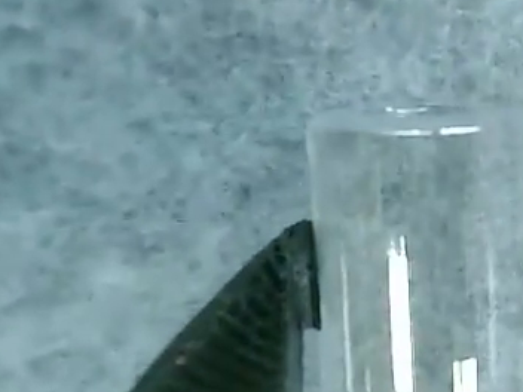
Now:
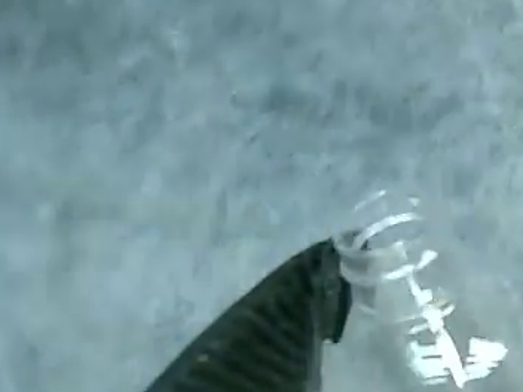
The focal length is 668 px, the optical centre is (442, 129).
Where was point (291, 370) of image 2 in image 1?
on the gripper
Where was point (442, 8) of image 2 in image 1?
out of view
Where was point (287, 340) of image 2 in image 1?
on the gripper
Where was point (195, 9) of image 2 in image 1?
out of view
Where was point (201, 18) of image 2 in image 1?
out of view
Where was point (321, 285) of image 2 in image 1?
on the gripper
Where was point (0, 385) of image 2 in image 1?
out of view
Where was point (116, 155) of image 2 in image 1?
out of view
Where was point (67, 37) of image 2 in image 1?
out of view
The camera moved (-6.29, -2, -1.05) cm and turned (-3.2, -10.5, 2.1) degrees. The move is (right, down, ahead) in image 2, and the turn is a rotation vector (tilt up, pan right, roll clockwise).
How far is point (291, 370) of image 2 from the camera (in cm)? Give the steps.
Same point in image 1: it moves with the camera, so can't triangulate
Depth ≈ 9.3 cm
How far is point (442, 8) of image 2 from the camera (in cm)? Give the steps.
Same point in image 1: out of view, so can't triangulate
Depth ≈ 13.9 cm
